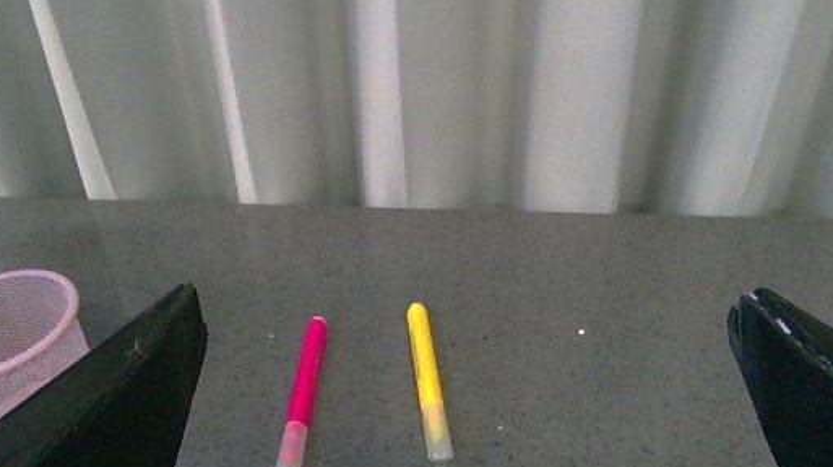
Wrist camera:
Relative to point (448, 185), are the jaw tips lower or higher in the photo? The jaw tips are lower in the photo.
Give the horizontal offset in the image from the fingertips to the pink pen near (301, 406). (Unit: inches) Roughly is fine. Roughly 3 in to the left for the pink pen near (301, 406).
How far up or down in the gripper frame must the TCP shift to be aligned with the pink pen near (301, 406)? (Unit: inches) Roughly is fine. For the arm to point straight at the pink pen near (301, 406), its up/down shift in the gripper's own frame is 11 in down.
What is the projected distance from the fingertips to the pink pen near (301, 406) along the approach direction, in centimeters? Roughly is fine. Something like 21 cm.
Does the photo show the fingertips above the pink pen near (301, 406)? Yes.
